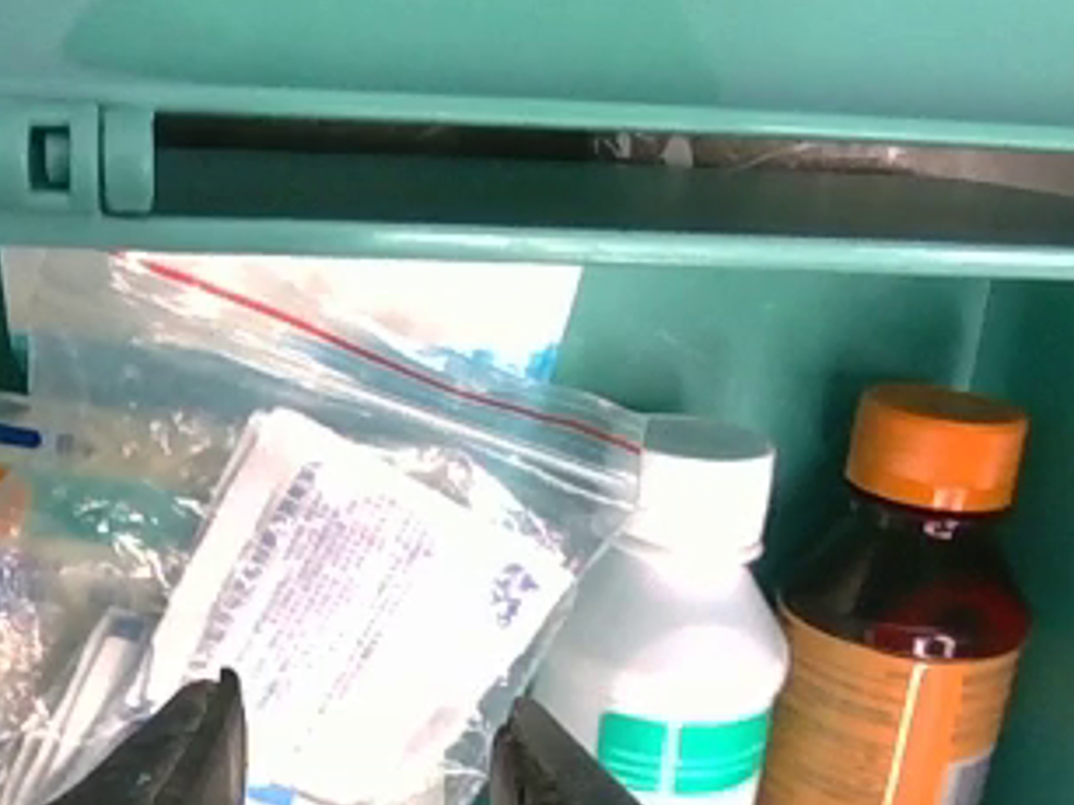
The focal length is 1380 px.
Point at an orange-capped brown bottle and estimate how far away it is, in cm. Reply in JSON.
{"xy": [904, 614], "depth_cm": 24.4}
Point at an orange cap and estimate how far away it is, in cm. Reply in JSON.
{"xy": [935, 449], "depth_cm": 23.9}
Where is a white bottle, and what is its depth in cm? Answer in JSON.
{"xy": [669, 659], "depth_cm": 23.5}
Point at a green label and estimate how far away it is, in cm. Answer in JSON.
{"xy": [687, 757], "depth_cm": 23.8}
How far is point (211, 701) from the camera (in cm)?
14.2
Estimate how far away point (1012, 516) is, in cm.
25.8
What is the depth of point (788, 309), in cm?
25.8
